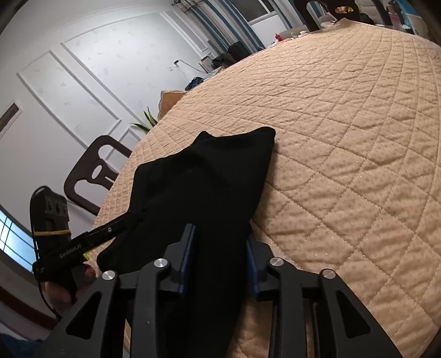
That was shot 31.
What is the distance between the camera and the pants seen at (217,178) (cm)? 15.0 cm
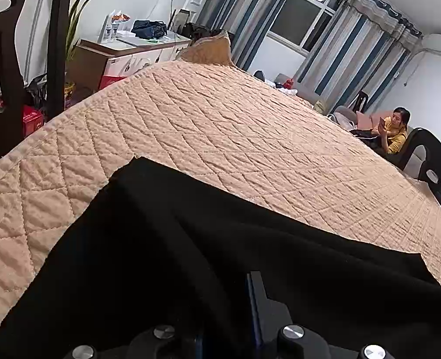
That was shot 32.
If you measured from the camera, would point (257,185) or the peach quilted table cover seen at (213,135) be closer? point (257,185)
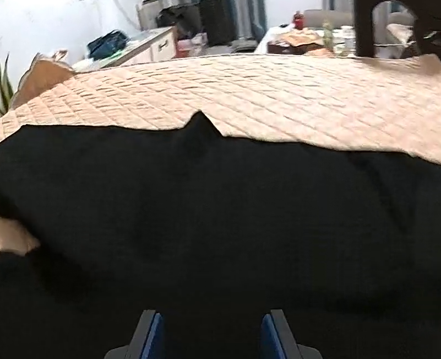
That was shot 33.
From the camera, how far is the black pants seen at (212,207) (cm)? 24.7 cm
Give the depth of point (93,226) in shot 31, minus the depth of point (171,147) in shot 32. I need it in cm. 16.4 cm
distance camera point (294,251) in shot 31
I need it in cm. 8.9 cm
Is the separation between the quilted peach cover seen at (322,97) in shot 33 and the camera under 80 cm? yes
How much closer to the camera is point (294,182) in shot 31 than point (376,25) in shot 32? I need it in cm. 298.8 cm
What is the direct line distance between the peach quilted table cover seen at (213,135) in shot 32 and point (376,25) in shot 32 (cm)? 437.9 cm
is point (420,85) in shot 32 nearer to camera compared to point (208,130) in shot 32 no
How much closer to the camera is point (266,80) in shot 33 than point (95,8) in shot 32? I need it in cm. 88.3 cm
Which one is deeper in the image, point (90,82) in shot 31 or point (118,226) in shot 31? point (90,82) in shot 31
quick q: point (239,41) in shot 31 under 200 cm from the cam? no
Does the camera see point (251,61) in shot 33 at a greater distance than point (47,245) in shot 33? yes
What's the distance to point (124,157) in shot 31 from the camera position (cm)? 145.0 cm
